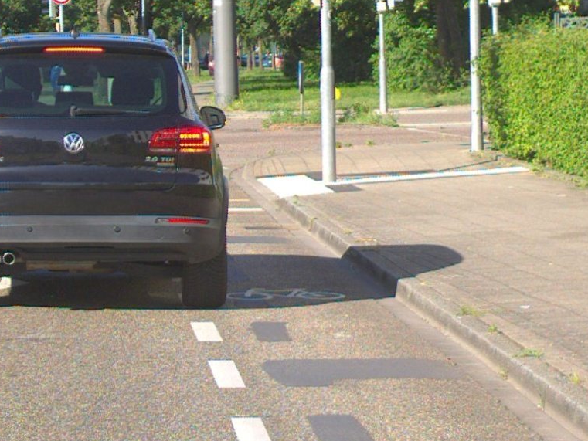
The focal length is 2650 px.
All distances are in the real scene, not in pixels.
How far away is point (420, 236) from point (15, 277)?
19.5 feet

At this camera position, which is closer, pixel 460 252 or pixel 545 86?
pixel 460 252

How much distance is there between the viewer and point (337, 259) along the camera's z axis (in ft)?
67.6

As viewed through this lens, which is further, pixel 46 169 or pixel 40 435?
pixel 46 169

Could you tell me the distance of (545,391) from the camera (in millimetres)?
11877

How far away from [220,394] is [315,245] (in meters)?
10.0

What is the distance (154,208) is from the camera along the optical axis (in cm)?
1511

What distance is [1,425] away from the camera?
35.6 feet

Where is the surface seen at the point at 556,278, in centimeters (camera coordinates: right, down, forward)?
(166, 36, 1681)

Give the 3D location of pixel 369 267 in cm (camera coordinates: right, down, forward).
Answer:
(56, 35, 1966)

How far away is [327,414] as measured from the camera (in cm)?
1141

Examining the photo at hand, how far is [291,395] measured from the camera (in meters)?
11.8

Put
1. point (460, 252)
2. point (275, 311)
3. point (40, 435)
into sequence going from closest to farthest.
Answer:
point (40, 435), point (275, 311), point (460, 252)

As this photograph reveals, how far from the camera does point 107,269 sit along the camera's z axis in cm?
1542

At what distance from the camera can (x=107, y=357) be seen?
1345cm

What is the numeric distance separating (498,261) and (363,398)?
653 centimetres

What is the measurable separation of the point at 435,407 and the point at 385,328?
3330mm

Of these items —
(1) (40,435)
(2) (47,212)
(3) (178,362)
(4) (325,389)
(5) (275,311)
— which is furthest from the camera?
(5) (275,311)

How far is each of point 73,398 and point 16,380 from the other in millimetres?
705

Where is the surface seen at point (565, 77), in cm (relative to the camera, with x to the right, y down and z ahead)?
(309, -161, 3017)

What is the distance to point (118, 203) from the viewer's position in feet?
49.7

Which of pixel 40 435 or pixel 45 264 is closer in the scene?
pixel 40 435

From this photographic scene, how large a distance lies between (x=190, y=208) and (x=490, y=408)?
399 centimetres
